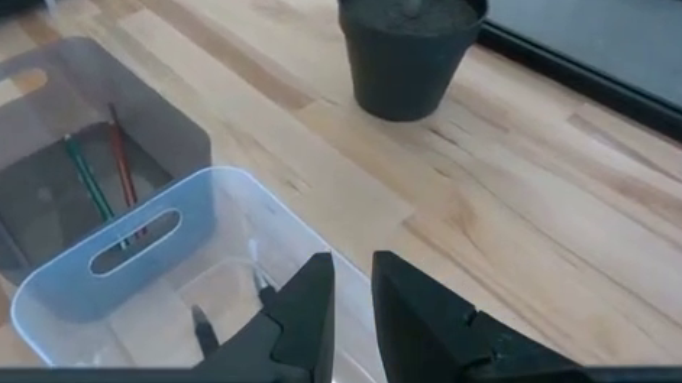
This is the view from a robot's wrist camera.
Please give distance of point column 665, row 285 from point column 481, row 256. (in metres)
0.123 metres or so.
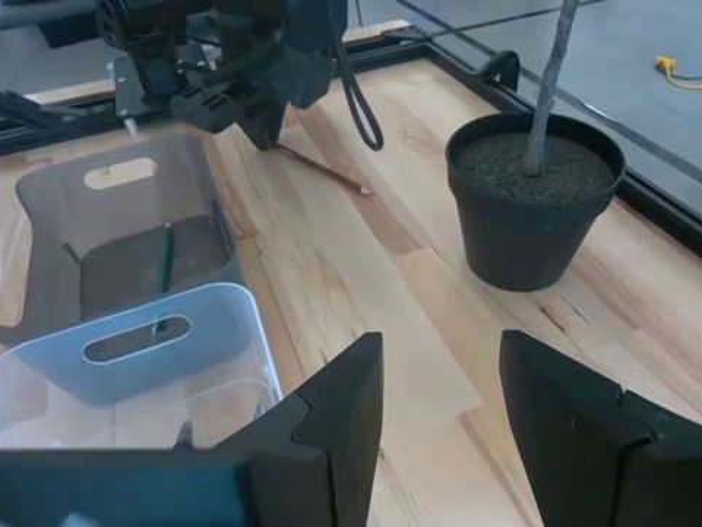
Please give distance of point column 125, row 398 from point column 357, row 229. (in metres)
0.224 metres or so.
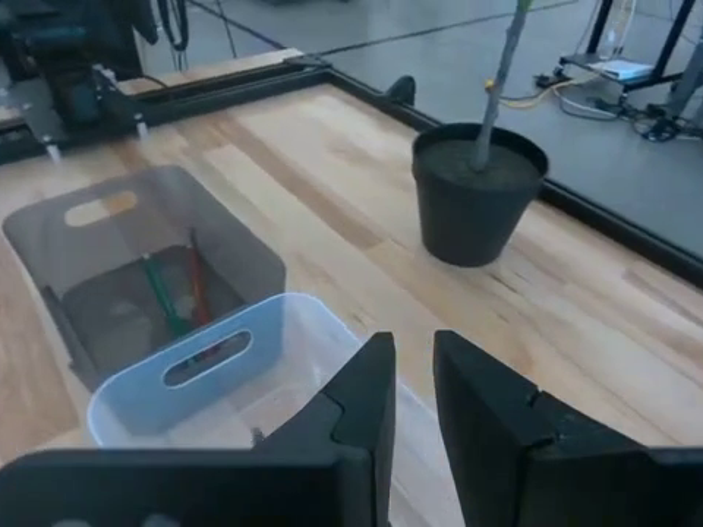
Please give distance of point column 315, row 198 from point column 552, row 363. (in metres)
0.300 metres or so.
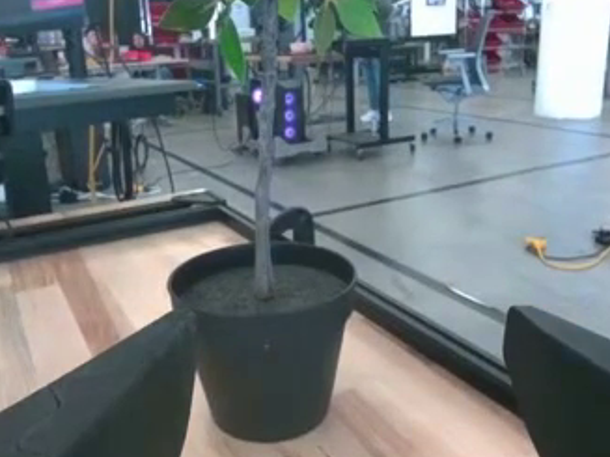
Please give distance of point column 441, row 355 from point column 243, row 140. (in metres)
5.108 metres or so.
